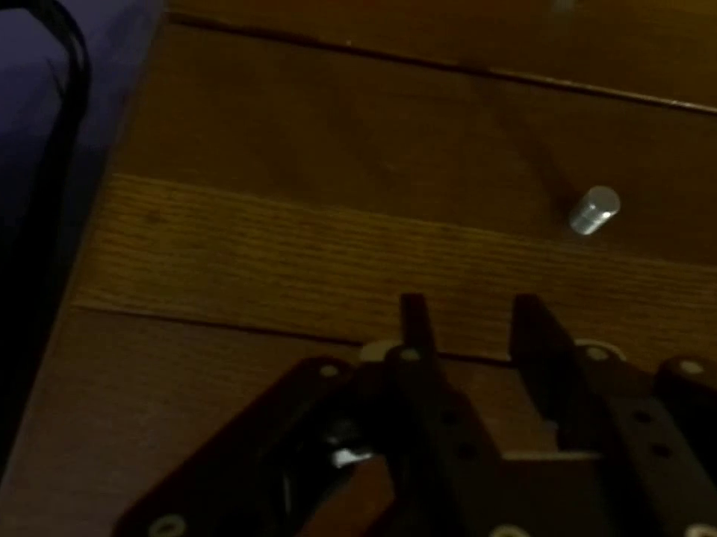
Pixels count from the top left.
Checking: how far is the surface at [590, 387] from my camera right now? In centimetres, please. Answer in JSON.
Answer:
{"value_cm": 11.0}
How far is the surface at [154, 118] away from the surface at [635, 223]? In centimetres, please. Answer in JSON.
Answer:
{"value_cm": 19.3}
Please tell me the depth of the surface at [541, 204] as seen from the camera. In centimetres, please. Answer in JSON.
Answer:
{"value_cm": 21.4}
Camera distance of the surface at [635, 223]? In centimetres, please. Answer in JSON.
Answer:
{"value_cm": 21.5}
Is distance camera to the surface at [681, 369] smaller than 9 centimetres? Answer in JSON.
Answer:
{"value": false}
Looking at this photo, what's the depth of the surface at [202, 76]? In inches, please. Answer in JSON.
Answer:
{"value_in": 8.9}
